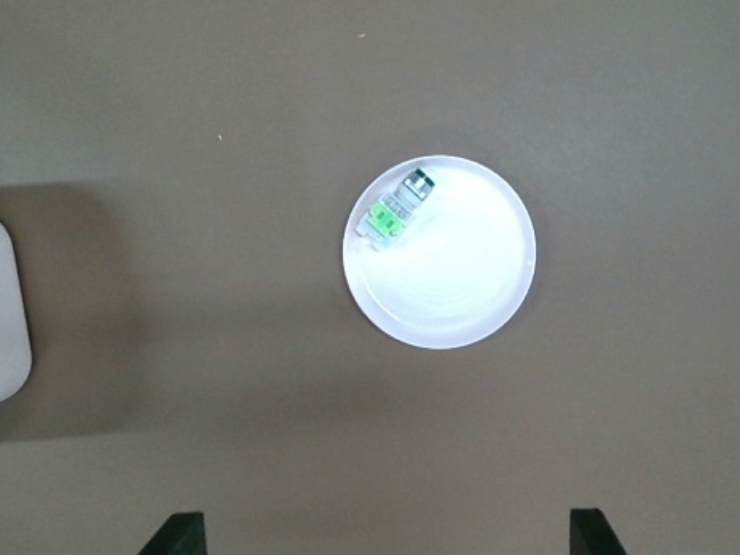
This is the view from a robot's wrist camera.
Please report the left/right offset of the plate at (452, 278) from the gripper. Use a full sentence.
The left/right gap between the gripper fingers and the plate at (452, 278) measures 3.7 centimeters to the right.
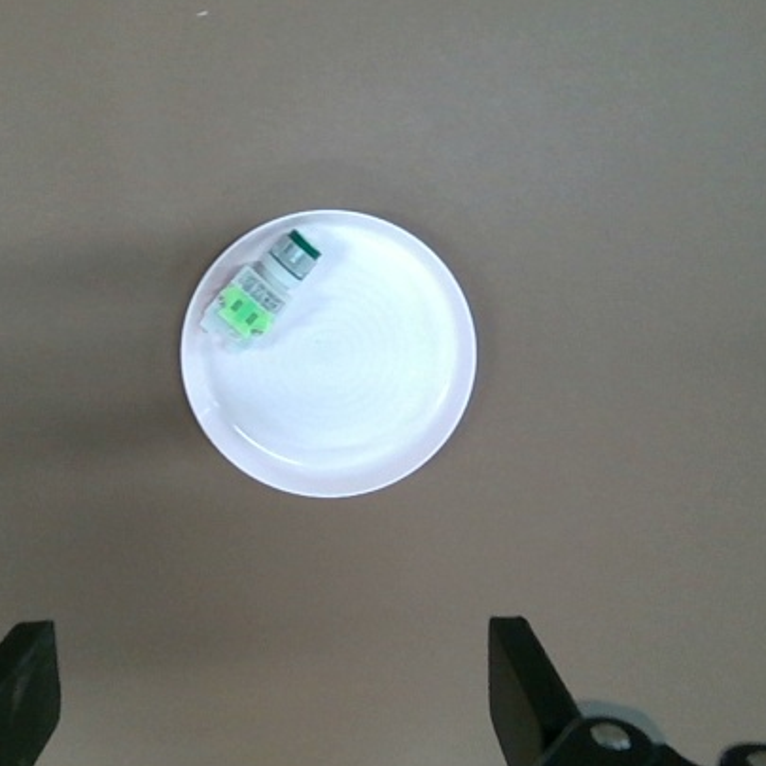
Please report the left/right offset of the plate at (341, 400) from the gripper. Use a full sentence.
The left/right gap between the gripper fingers and the plate at (341, 400) measures 2.6 centimeters to the right.
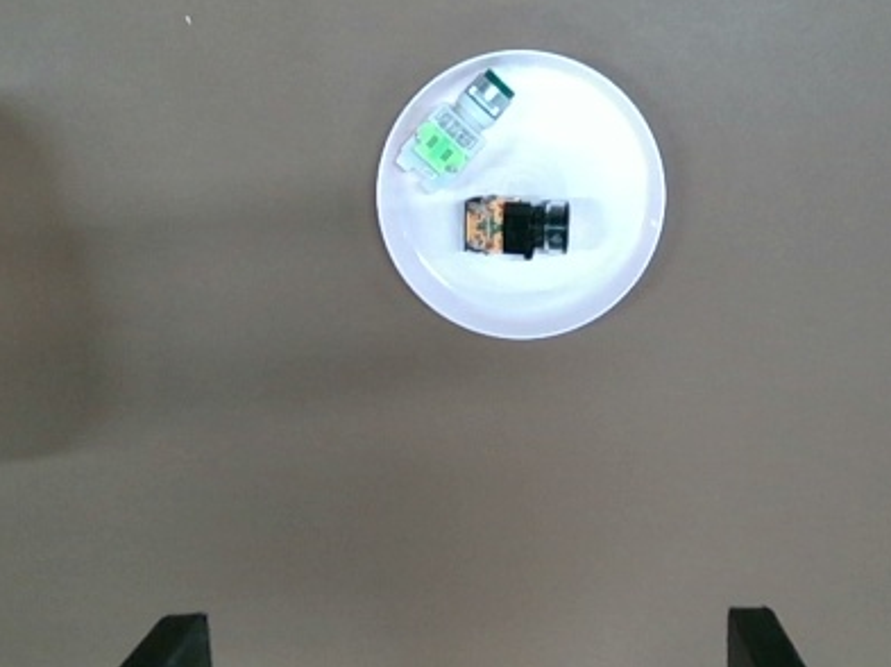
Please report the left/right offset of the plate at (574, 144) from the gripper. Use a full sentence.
The left/right gap between the gripper fingers and the plate at (574, 144) measures 4.5 centimeters to the right.
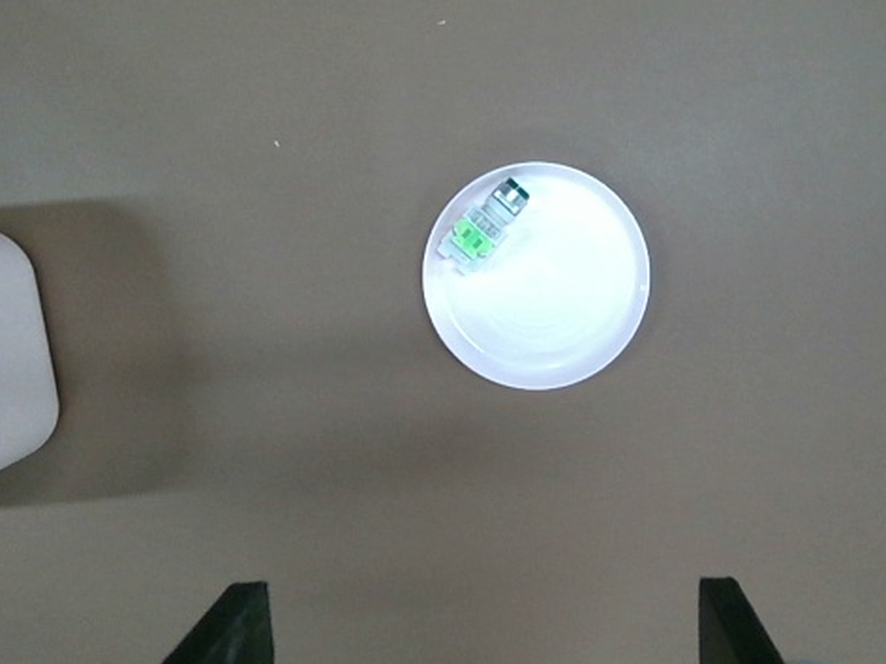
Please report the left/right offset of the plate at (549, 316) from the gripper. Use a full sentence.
The left/right gap between the gripper fingers and the plate at (549, 316) measures 2.7 centimeters to the right.
